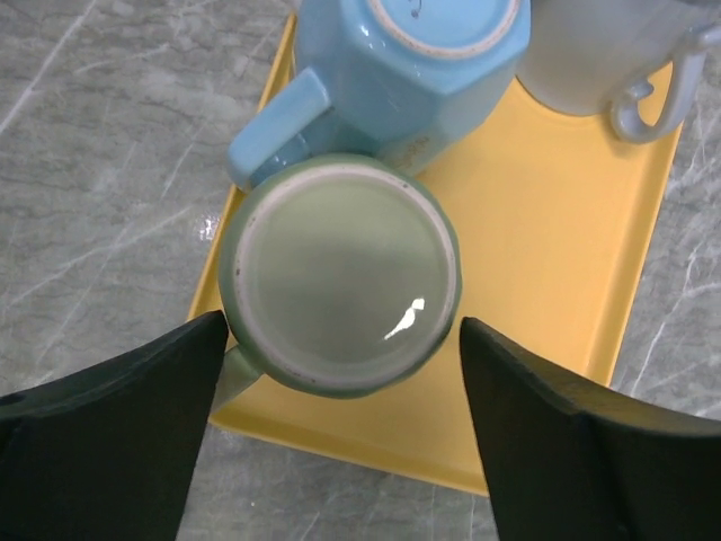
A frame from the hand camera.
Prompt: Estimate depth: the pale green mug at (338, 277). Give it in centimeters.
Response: The camera is 13.6 cm from the pale green mug at (338, 277).

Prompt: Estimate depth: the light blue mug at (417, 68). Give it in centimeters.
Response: The camera is 12.2 cm from the light blue mug at (417, 68).

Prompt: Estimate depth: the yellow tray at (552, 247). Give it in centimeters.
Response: The camera is 24.6 cm from the yellow tray at (552, 247).

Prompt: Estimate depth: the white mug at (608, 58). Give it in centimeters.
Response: The camera is 20.3 cm from the white mug at (608, 58).

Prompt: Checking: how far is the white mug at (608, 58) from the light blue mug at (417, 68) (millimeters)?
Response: Roughly 135 mm.

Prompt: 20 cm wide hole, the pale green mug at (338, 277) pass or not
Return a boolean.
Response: true

